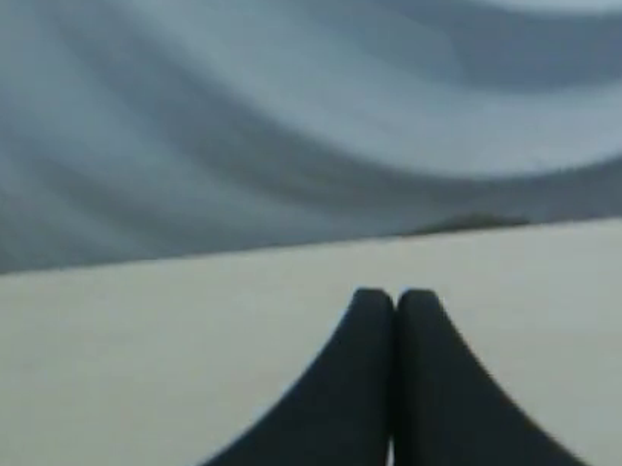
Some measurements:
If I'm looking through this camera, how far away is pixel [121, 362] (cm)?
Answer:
58.7 cm.
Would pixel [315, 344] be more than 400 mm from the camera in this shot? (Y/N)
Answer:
Y.
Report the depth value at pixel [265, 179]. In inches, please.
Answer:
46.6 in.
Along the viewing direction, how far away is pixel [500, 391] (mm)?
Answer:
87 mm.
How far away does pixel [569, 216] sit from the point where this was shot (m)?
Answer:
1.284 m.
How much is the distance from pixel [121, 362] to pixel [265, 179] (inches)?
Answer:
24.7 in.
